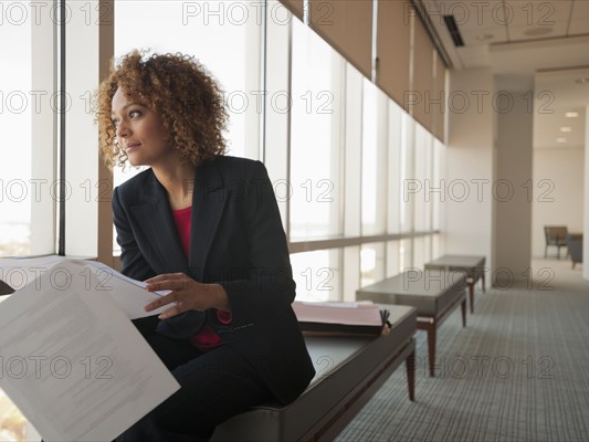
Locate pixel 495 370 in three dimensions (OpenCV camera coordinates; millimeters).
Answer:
(1279, 952, 3406)

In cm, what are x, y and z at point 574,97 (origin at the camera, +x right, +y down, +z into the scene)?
(459, -202, 879)

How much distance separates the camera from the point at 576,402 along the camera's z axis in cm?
277

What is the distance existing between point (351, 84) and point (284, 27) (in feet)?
4.90

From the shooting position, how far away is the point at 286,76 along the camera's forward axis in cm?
305

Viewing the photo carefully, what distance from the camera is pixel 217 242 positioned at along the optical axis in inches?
48.5

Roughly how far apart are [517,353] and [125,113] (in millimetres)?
3474

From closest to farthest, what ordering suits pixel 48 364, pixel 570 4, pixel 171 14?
pixel 48 364
pixel 171 14
pixel 570 4

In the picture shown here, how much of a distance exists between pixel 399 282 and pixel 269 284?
8.40ft

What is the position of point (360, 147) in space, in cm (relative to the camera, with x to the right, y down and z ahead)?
(56, -62, 451)

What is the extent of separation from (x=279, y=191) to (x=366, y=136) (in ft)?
6.52

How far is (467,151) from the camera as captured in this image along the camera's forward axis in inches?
307

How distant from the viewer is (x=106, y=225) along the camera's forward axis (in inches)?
72.7

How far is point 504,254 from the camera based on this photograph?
29.3 ft

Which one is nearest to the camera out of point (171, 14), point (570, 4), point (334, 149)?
point (171, 14)

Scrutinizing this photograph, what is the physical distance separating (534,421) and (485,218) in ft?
18.2

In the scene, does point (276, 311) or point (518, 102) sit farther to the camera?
point (518, 102)

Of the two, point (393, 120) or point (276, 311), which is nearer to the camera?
point (276, 311)

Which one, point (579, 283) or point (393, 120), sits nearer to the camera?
point (393, 120)

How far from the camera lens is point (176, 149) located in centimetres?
131

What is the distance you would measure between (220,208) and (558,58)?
23.7ft

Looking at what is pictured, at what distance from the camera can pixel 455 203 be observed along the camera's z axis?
7912 mm

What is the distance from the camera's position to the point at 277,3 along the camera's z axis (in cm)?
304
